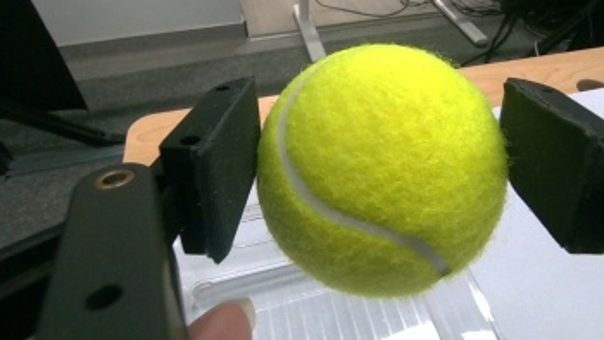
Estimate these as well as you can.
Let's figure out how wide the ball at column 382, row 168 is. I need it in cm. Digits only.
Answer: 5.4
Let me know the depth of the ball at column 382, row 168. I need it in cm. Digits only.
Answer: 6.7
